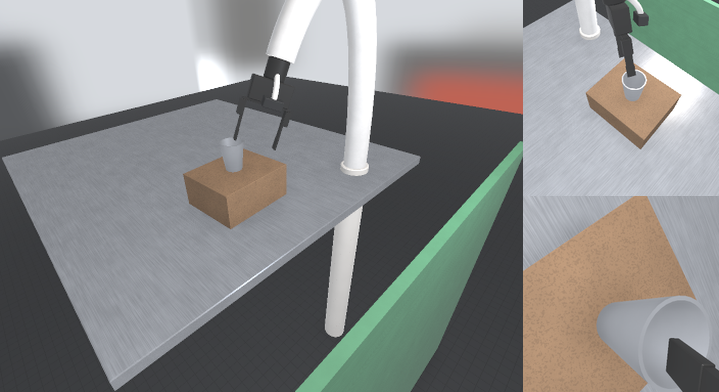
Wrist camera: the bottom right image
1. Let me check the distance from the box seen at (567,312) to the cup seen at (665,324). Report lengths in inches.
Close to 3.6 inches.
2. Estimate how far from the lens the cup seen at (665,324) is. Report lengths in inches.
Approximately 6.8 inches.
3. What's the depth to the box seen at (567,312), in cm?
Looks like 16.7 centimeters.
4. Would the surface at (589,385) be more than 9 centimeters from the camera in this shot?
Yes
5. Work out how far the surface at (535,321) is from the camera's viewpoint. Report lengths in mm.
Around 151 millimeters.
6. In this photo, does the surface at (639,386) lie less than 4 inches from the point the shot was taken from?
No
